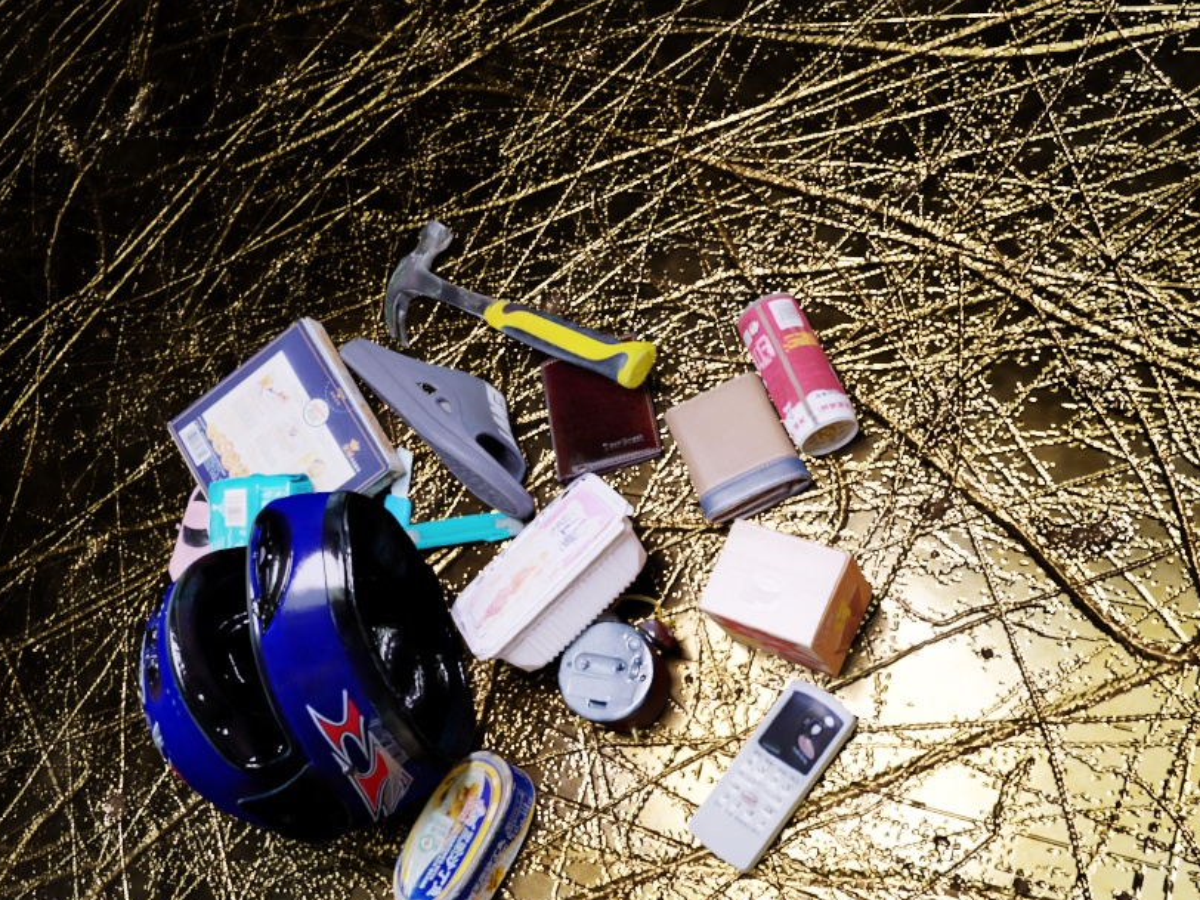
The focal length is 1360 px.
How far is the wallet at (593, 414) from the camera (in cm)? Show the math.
Edge pixels: (546, 361), (566, 483)
Physical size across the line of sight: about 11.1 cm
Size in the image = sqrt((566 - 546)^2 + (483 - 361)^2) = 124 px
Distance = focal length * physical size / size in the image = 1360 * 11.1 / 124 = 121.7 cm
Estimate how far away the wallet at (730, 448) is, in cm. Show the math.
Edge pixels: (707, 389), (765, 508)
Physical size across the line of sight: about 11.1 cm
Size in the image = sqrt((765 - 707)^2 + (508 - 389)^2) = 132 px
Distance = focal length * physical size / size in the image = 1360 * 11.1 / 132 = 114.4 cm
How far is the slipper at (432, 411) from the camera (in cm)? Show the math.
Edge pixels: (355, 339), (530, 518)
Physical size across the line of sight: about 22.9 cm
Size in the image = sqrt((530 - 355)^2 + (518 - 339)^2) = 250 px
Distance = focal length * physical size / size in the image = 1360 * 22.9 / 250 = 124.6 cm
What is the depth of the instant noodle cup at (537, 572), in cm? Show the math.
Edge pixels: (476, 658), (629, 504)
Physical size across the line of sight: about 18.0 cm
Size in the image = sqrt((629 - 476)^2 + (658 - 504)^2) = 217 px
Distance = focal length * physical size / size in the image = 1360 * 18.0 / 217 = 112.8 cm
